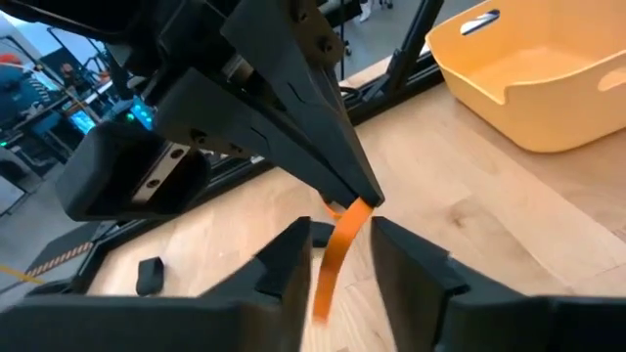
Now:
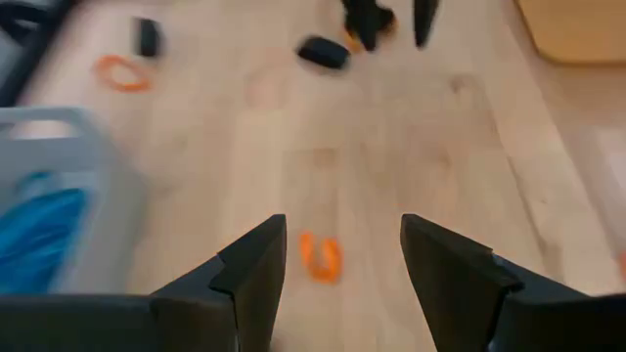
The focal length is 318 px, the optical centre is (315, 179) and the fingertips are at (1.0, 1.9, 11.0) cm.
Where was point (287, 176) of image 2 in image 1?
out of view
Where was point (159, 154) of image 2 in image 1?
out of view
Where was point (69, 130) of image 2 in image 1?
out of view
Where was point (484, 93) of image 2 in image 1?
[491, 214]
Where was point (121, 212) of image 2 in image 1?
out of view
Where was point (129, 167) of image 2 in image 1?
out of view
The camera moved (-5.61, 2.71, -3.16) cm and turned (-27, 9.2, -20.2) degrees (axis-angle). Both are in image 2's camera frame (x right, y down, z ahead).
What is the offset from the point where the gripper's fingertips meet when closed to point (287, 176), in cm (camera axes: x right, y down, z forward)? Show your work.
Match in image 1: out of view, so can't triangulate
Estimated depth ≈ 27.0 cm
Right of the camera = (x - centre x) * depth / focal length = (287 - 315) * 27.0 / 318 = -2.4 cm
Down from the camera = (y - centre y) * depth / focal length = (176 - 179) * 27.0 / 318 = -0.3 cm
From the fingertips = (right, down, depth) - fingertips = (-2.4, -0.3, 27.0) - (1.0, 1.9, 11.0) = (-3.4, -2.2, 16.0) cm
Between the fingers? no
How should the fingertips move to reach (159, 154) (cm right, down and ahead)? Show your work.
Match in image 1: out of view, so can't triangulate
Estimated depth ≈ 29.4 cm
Right of the camera = (x - centre x) * depth / focal length = (159 - 315) * 29.4 / 318 = -14.4 cm
Down from the camera = (y - centre y) * depth / focal length = (154 - 179) * 29.4 / 318 = -2.3 cm
From the fingertips = (right, down, depth) - fingertips = (-14.4, -2.3, 29.4) - (1.0, 1.9, 11.0) = (-15.4, -4.2, 18.4) cm
Between the fingers? no
